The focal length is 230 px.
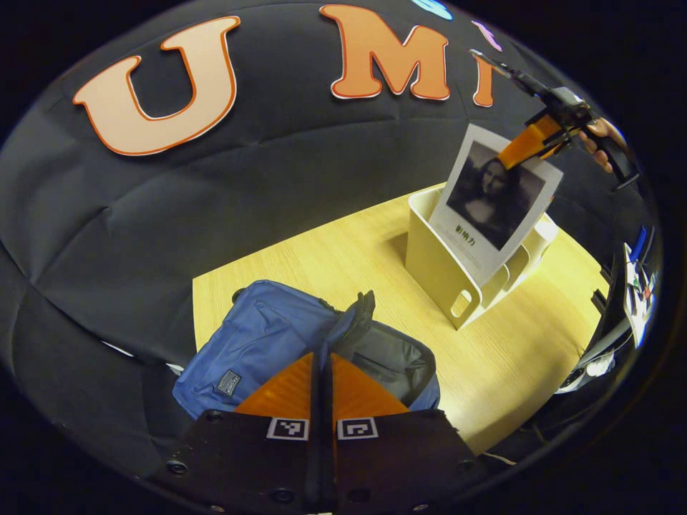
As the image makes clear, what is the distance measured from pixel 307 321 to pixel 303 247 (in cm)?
30.6

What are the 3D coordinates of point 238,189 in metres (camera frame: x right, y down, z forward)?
(-0.227, -0.173, 0.447)

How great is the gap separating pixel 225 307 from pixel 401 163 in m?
0.642

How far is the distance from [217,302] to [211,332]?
0.095m

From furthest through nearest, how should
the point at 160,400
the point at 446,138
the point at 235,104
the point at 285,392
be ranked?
1. the point at 446,138
2. the point at 160,400
3. the point at 235,104
4. the point at 285,392

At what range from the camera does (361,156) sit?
0.511 metres

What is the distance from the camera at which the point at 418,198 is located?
418mm

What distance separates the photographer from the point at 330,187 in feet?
1.825

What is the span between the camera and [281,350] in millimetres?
321

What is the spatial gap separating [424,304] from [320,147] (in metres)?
0.443

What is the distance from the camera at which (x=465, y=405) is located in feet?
0.958

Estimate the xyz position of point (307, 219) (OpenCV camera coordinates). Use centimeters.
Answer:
(-9.8, -12.0, 61.5)

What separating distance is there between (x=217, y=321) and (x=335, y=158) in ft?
1.723

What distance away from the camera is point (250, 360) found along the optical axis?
0.303 metres

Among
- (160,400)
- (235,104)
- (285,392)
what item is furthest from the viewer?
(160,400)

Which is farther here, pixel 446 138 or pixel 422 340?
pixel 446 138

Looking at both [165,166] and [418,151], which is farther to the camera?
[418,151]

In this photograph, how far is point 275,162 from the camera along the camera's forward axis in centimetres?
43.3

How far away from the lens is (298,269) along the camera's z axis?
566mm

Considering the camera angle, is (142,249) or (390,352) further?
(142,249)

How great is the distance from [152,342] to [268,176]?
0.669 m

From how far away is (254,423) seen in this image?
57 mm

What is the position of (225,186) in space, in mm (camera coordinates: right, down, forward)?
(-250, -178, 423)
